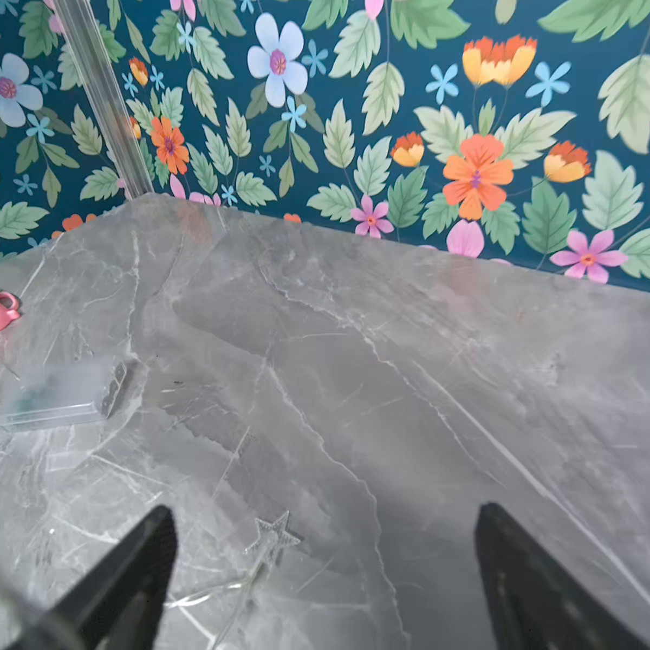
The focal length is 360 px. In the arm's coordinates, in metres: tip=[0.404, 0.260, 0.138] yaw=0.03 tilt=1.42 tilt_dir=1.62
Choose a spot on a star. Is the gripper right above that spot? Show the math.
Star: at (274, 540)
Going straight down, the gripper lands: below the picture
Offset right in the picture: about -0.035 m
Offset up in the picture: about 0.052 m
Picture right, in the arm's axes = (cos(yaw), sin(yaw)) = (cos(0.03), sin(0.03)) = (1.000, 0.030)
Picture up, in the arm's axes = (-sin(yaw), cos(yaw)) = (-0.030, 1.000)
Move = offset right * picture right + offset up * picture up = -0.035 * (1.000, 0.030) + 0.052 * (-0.030, 1.000) = (-0.037, 0.051) m
New position = tip + move = (0.404, 0.260) + (-0.037, 0.051) = (0.367, 0.311) m
Length of the move = sqrt((-0.037)^2 + 0.051^2) = 0.063 m
Lined up (within 0.02 m)? 0.063 >= 0.02, so no
